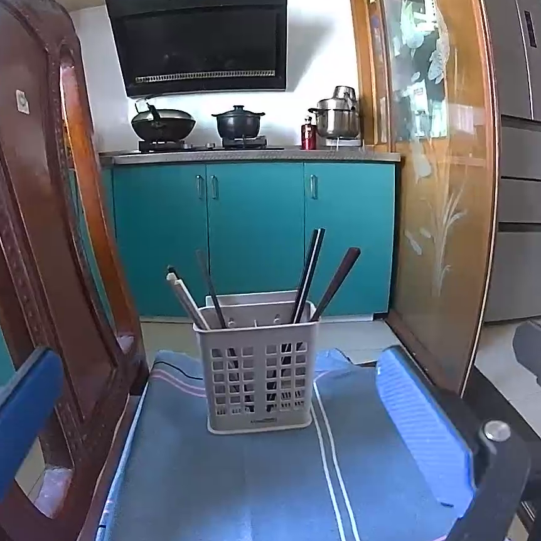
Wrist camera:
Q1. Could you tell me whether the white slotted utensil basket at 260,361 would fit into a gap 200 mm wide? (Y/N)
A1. Y

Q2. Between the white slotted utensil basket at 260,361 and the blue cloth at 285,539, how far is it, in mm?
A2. 201 mm

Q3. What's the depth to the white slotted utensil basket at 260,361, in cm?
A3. 41.8 cm

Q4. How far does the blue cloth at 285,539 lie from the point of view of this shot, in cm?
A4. 27.4 cm

